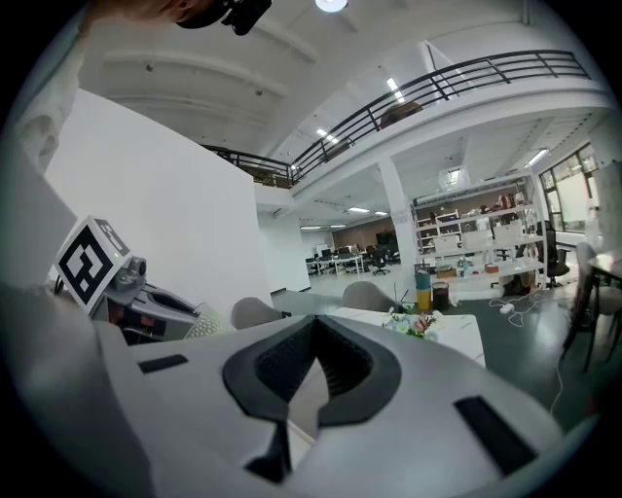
The 3D distance between the point at column 296, row 188 and the point at column 216, row 189 comes to 2.60 metres.
The 3D distance between the point at column 356, row 155 and the point at column 373, row 154 comes to 0.30 metres.
The 3D distance between the point at column 384, row 243 and the point at column 209, row 272 comes to 5.79 metres.
The scene depth at the point at column 186, row 269 is 0.93 metres.
The distance from the camera to the point at column 209, row 272 comes out to 1.06 metres.
Out of the point at column 356, row 155 and the point at column 216, row 189, the one further from the camera is the point at column 356, row 155.
Weighing the point at column 384, row 243 against the point at column 296, row 188 for camera distance, the nearer is the point at column 296, row 188.
Relative to the camera, the point at column 373, row 154 sits at a depth of 2.12 metres.
